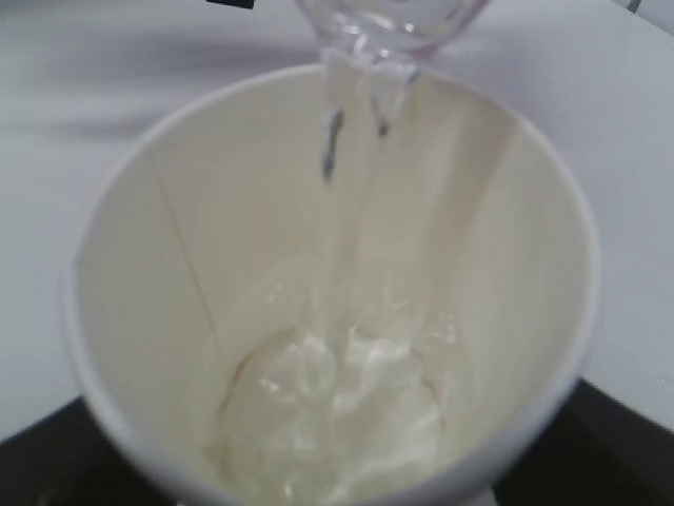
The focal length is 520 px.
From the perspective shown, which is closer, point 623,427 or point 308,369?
point 623,427

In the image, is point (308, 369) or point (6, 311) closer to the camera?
point (308, 369)

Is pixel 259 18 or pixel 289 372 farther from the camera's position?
pixel 259 18

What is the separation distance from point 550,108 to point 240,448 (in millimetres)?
245

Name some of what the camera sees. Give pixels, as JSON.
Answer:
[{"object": "cup", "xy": [191, 242]}]

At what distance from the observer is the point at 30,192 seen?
0.711 ft

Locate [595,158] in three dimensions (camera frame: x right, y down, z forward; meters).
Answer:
(0.126, -0.037, 0.257)

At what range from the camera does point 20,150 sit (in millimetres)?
235

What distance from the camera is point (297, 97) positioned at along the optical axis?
0.104 m

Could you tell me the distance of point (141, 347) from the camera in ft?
0.281

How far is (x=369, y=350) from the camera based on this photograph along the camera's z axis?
147 millimetres

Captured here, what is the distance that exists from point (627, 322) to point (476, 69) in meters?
0.185

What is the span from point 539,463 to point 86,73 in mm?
293

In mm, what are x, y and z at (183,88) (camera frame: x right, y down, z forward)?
(-84, -79, 281)

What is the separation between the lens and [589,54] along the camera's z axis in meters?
0.337

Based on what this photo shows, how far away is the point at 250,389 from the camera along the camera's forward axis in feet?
0.463

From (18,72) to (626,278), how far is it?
0.314 meters

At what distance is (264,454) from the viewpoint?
13.2 centimetres
